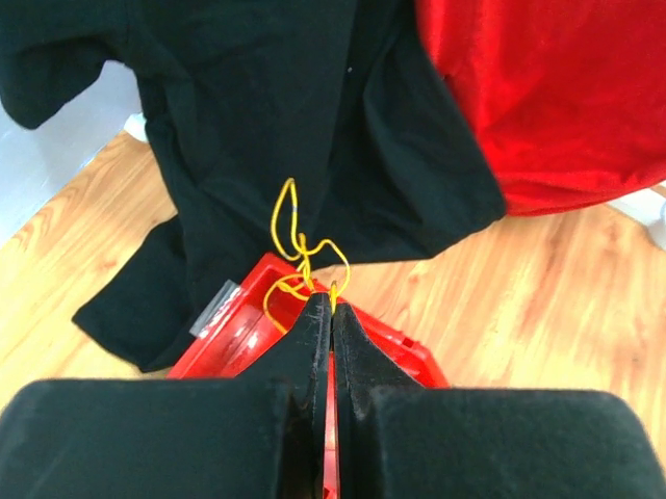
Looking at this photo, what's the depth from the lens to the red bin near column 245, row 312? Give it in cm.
The estimated depth of the red bin near column 245, row 312 from the camera is 33.6 cm.

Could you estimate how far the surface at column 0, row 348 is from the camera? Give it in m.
The camera sees the surface at column 0, row 348 at a depth of 0.360 m.

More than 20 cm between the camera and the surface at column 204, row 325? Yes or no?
Yes

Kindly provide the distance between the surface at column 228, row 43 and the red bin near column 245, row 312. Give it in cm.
The straight-line distance between the surface at column 228, row 43 and the red bin near column 245, row 312 is 18.4 cm.

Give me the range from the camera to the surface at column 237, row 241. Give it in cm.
Along the camera's viewing axis, the surface at column 237, row 241 is 33.9 cm out.

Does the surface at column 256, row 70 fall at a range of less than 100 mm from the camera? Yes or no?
No

